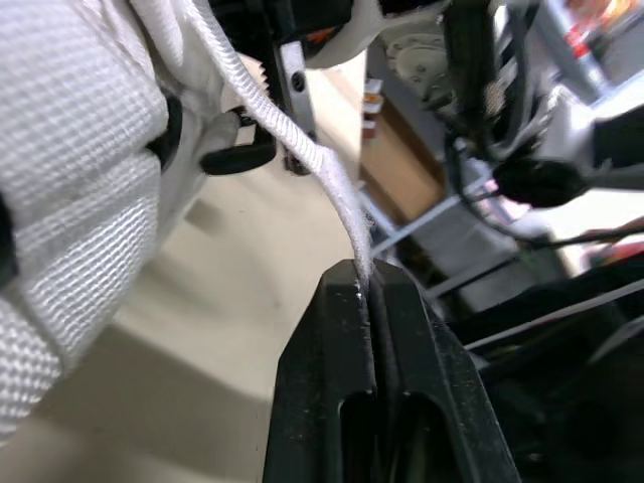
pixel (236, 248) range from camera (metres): 0.152
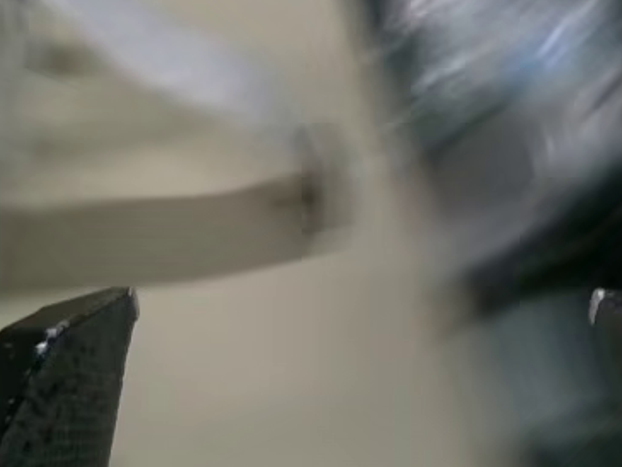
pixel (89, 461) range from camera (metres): 0.079
